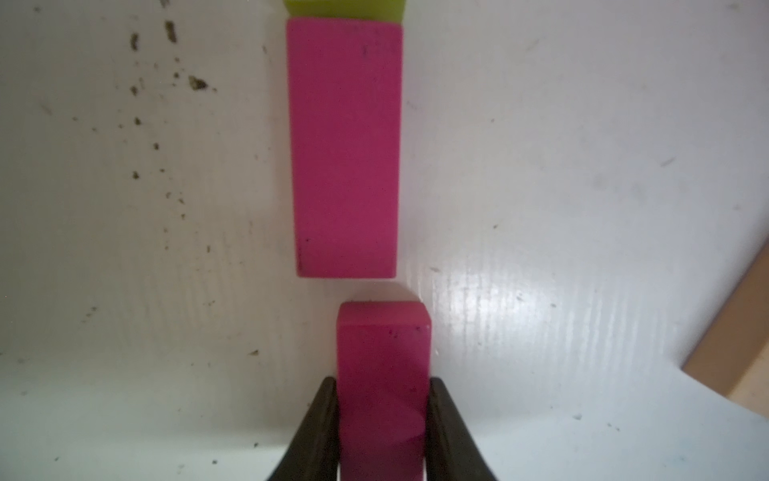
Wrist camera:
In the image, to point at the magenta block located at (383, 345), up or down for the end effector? up
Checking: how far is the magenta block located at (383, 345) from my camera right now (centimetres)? 7.9
